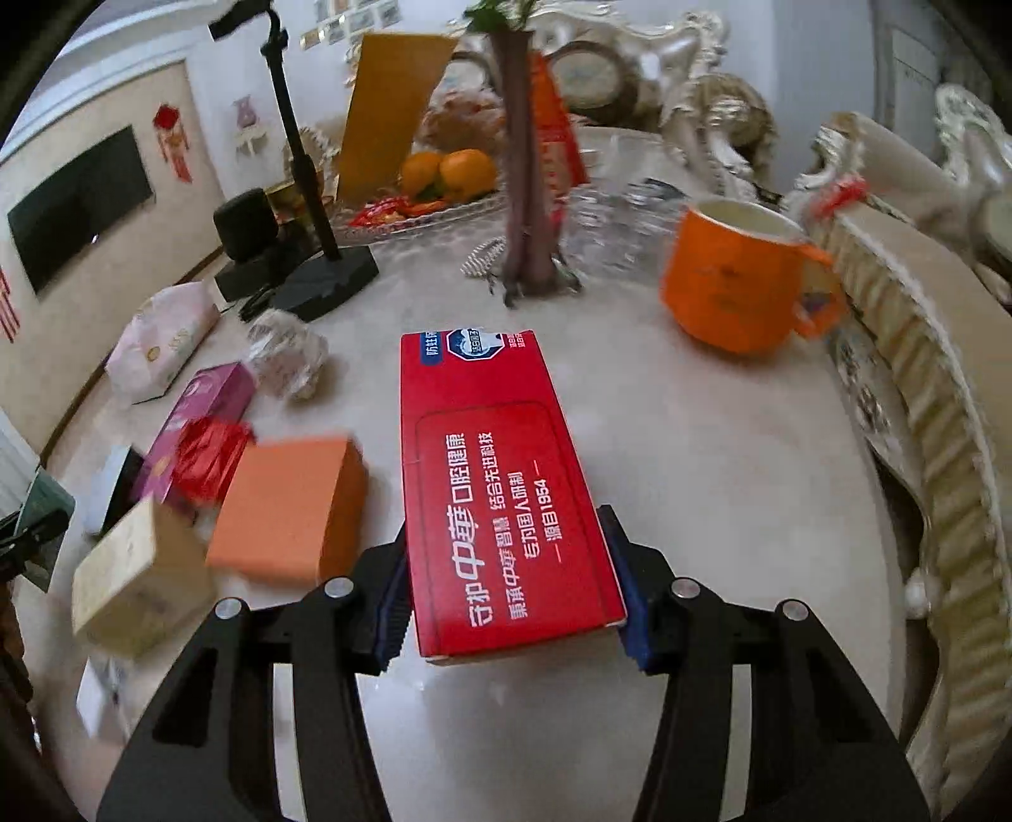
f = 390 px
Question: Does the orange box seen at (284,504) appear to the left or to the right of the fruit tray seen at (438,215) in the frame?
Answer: Left

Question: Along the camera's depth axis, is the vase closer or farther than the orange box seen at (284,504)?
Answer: Farther

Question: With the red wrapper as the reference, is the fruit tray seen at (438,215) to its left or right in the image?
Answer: Right

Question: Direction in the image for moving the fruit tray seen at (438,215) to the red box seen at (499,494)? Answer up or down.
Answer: Down

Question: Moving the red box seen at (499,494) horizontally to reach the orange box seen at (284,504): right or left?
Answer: Left

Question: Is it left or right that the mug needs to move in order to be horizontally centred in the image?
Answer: Left

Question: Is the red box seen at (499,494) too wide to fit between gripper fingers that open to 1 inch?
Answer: Yes

